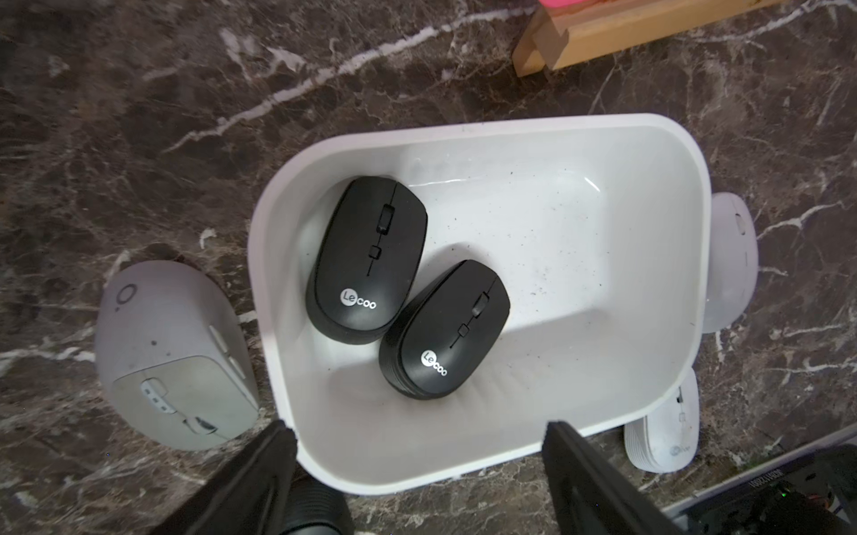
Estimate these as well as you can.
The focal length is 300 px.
- width of the black mouse at (361,277): 56 mm
- length (the black mouse at (361,277)): 94 mm
